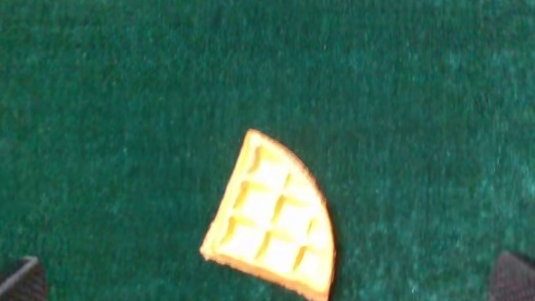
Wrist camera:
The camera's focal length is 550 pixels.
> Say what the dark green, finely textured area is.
It is a surface that looks like it is covered in fabric.
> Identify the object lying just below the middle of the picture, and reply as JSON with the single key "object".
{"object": "waffle wedge"}
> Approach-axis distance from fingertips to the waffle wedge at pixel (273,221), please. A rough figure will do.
19 centimetres
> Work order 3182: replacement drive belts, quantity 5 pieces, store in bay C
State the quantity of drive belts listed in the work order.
The work order lists 5 pieces.
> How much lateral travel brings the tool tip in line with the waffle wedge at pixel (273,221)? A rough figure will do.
right by 1 centimetre
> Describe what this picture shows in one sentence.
A yellow-orange waffle wedge lies on a dark green, fabric-like surface, with dark gripper tips just visible in the lower corners.
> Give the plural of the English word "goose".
The plural of "goose" is "geese".
